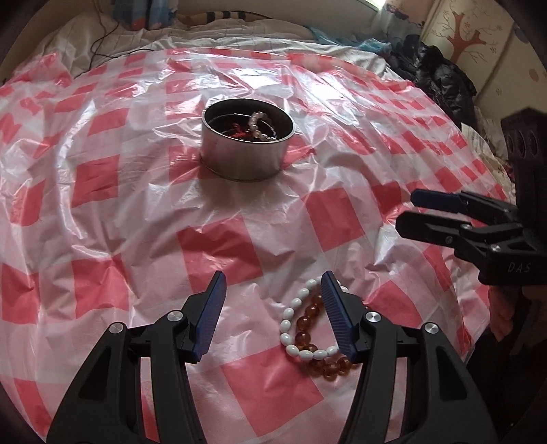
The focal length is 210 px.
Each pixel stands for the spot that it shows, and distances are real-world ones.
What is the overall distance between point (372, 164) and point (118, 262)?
0.306 meters

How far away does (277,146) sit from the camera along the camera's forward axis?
0.184m

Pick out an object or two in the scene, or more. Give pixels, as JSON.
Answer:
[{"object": "amber bead bracelet", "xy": [316, 358]}, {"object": "white bead bracelet", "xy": [301, 336]}]

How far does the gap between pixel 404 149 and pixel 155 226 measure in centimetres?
40.7

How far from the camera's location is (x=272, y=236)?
0.167 metres

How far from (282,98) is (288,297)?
0.308m

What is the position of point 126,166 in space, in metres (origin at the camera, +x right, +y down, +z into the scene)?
(-0.146, -0.057, 0.170)

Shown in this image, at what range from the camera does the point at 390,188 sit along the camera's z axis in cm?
24.4

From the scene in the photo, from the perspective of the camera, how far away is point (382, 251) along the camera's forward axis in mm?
188

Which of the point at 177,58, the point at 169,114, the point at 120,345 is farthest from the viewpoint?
the point at 177,58

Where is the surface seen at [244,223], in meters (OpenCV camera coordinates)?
(-0.022, 0.000, 0.167)

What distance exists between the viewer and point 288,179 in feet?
0.702

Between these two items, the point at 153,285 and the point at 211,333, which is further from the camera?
the point at 153,285

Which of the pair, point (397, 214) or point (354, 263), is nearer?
point (354, 263)

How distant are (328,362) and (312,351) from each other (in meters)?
0.016

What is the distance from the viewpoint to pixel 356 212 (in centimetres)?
20.2

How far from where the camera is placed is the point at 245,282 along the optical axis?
151 mm

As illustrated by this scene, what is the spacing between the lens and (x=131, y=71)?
29.0 centimetres
